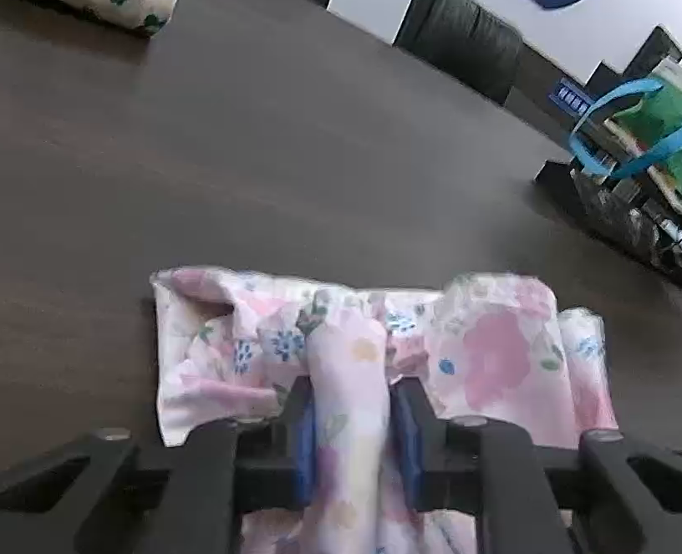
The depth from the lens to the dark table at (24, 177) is 23.6 cm.
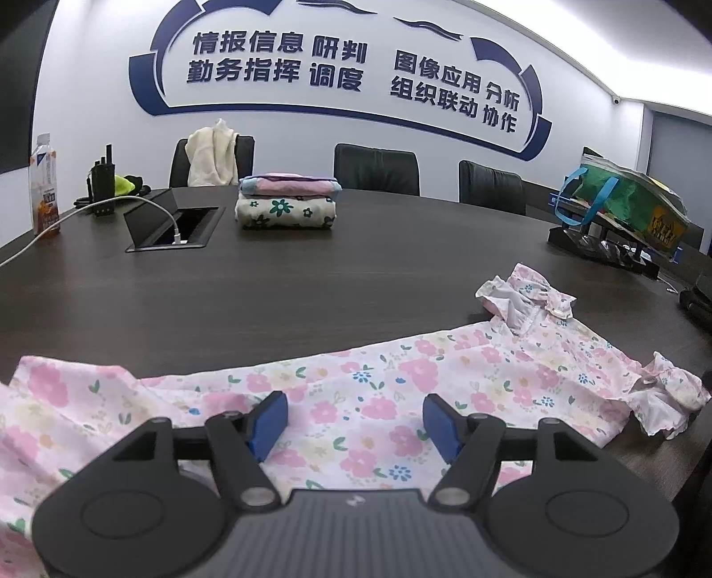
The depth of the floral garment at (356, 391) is 17.8 cm.
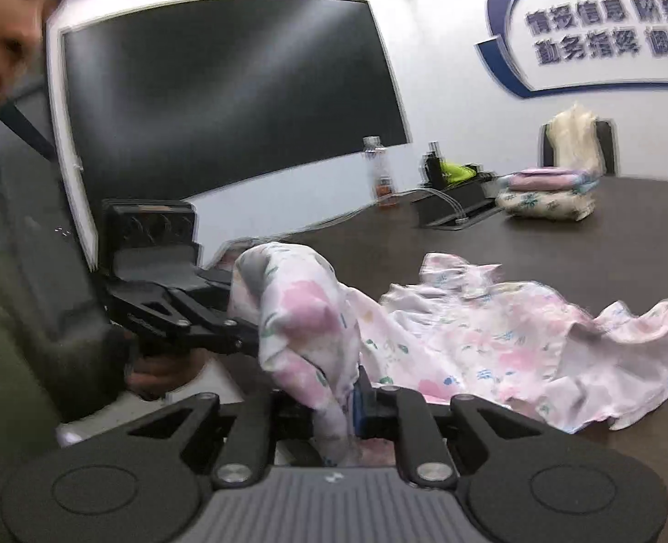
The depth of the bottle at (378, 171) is 93.8 cm.
